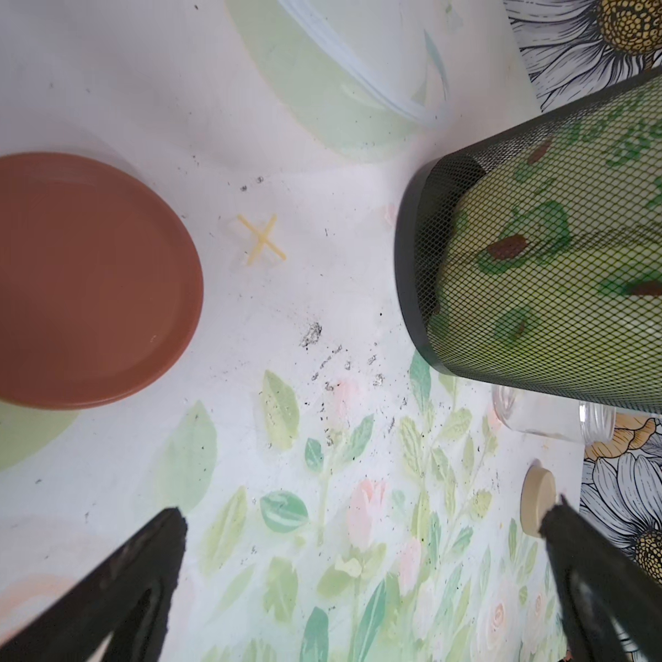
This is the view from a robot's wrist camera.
the copper-orange lid alignment move from the gripper axis:
Left 10 centimeters and up 5 centimeters.
fingertip plane to the copper-orange lid:
5 centimeters.
